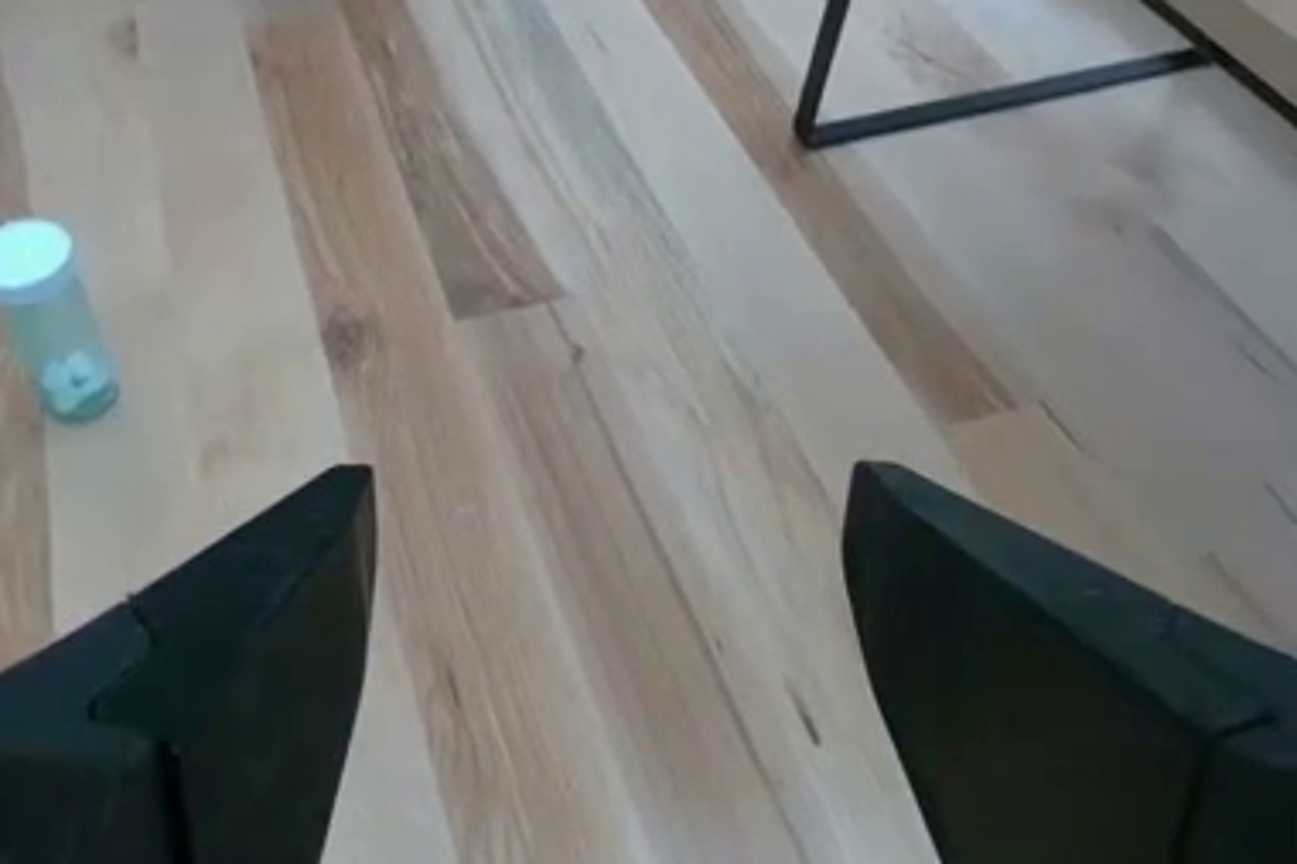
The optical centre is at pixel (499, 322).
**Question:** so where's the pale green medicine bottle relative to the camera? x, y, z please, in millimeters, axes x right, y down, z forward.
**Answer:** (-130, -13, 292)

